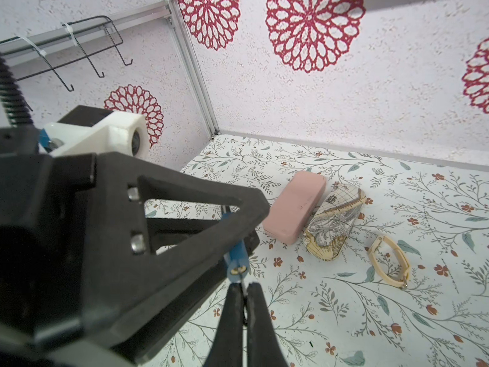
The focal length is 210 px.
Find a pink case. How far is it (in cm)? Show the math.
Location: (293, 206)
Endpoints: (279, 196), (310, 213)
Apparent size = sqrt((310 - 279)**2 + (213 - 196)**2) = 35 px
Actual size ~ 6.9 cm
Depth = focal length * actual size / apparent size = 210 * 6.9 / 35 = 41.4 cm
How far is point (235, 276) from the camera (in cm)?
9.7
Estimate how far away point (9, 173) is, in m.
0.06
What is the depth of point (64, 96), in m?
0.44
